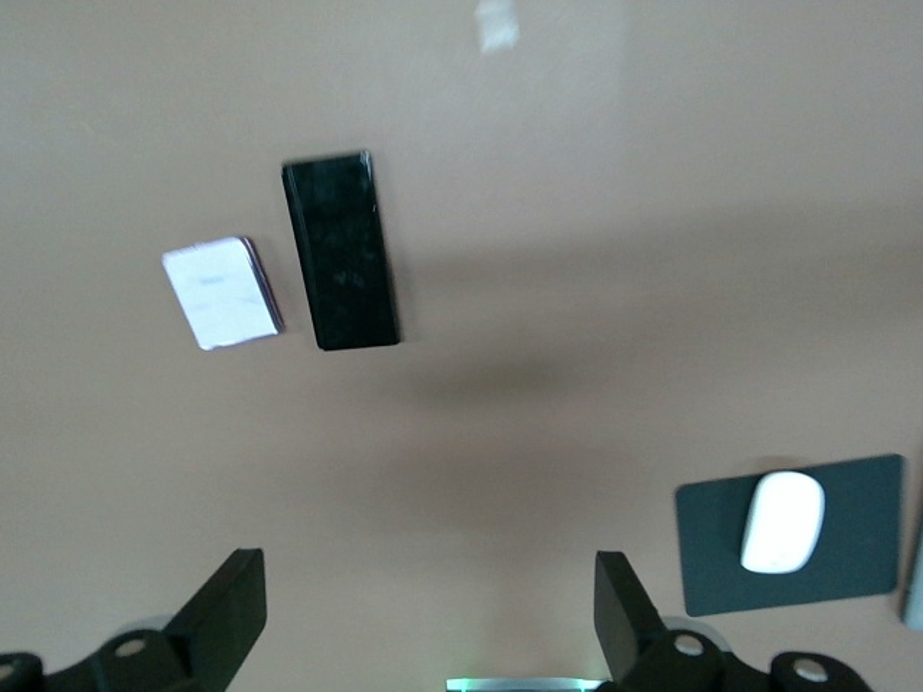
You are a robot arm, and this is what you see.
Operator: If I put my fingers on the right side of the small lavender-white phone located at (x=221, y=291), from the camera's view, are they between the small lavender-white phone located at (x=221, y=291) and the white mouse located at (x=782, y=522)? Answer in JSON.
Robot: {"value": "yes"}
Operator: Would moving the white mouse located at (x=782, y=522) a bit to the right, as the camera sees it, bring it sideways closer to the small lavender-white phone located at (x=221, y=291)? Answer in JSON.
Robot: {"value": "no"}
